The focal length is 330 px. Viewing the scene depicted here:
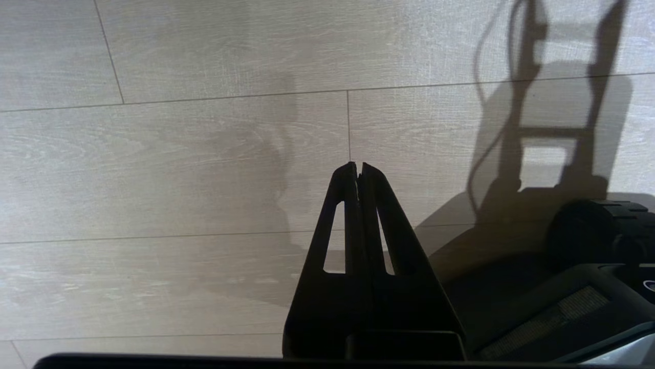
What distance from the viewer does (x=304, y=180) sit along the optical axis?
1.503ft

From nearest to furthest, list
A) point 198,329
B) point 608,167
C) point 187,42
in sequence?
point 187,42 → point 608,167 → point 198,329

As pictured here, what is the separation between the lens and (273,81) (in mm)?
410

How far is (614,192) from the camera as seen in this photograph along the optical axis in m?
0.45

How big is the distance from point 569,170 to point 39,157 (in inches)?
28.61

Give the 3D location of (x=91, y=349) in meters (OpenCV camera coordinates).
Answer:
(-0.427, 0.292, 0.589)

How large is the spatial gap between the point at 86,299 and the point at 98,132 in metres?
0.30

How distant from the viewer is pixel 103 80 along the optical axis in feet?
1.36

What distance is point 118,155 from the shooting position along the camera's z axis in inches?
17.84

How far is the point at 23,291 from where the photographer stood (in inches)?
21.66

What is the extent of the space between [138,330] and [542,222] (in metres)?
0.67

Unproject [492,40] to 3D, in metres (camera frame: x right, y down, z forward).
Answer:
(0.190, -0.170, 0.385)

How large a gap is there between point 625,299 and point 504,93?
0.25 metres

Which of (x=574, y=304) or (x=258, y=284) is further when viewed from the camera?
(x=258, y=284)

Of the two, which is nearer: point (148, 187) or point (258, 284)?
point (148, 187)

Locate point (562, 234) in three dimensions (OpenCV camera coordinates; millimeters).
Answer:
(315, 65, 447)

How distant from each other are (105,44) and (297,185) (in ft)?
0.95

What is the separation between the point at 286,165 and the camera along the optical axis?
0.45m

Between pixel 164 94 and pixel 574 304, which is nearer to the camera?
pixel 574 304

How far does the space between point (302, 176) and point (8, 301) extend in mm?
558

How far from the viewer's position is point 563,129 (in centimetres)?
42.2

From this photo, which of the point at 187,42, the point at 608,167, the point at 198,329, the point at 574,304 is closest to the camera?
the point at 574,304

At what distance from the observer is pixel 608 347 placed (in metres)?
0.24
